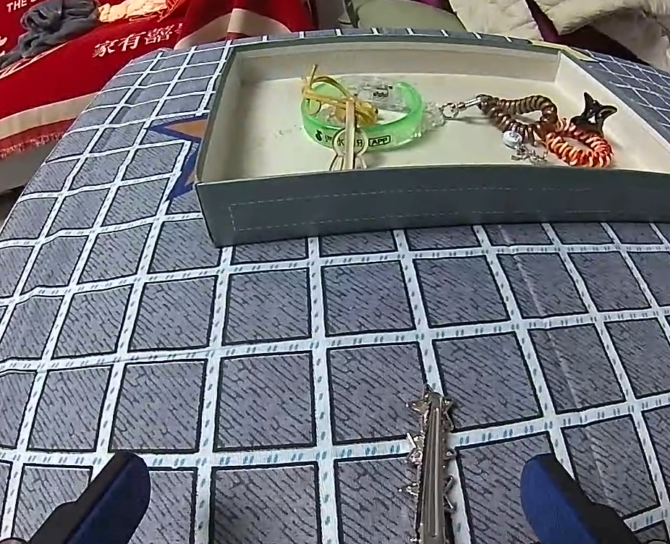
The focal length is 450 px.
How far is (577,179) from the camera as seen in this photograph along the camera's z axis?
18.9 centimetres

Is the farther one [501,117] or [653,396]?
[501,117]

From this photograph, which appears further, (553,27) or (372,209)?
(553,27)

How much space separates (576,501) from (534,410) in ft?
0.215

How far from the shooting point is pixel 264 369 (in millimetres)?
155

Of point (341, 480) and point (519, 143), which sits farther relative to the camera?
point (519, 143)

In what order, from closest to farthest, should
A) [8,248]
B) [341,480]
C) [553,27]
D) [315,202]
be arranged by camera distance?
[341,480], [315,202], [8,248], [553,27]

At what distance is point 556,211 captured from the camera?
0.204 metres

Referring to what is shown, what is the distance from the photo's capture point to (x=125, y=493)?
3.41 inches

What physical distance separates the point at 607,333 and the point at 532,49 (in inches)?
11.60

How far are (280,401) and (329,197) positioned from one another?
87 millimetres

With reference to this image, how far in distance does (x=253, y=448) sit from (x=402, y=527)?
53 millimetres

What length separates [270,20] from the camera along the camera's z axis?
0.829 m

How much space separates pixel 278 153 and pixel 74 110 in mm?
943

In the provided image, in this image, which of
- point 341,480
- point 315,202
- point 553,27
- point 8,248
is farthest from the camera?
point 553,27

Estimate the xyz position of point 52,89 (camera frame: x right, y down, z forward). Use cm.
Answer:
(-68.5, -47.4, 87.5)

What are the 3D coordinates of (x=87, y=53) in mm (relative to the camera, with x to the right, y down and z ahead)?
(-593, -552, 875)

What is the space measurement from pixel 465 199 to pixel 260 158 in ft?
0.397

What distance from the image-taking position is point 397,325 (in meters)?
0.167

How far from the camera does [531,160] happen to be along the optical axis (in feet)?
0.805

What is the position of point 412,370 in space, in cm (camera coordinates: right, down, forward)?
(2.7, 3.4, 15.3)

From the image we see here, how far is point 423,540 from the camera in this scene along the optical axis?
0.343ft

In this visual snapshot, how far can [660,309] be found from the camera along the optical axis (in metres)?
0.169
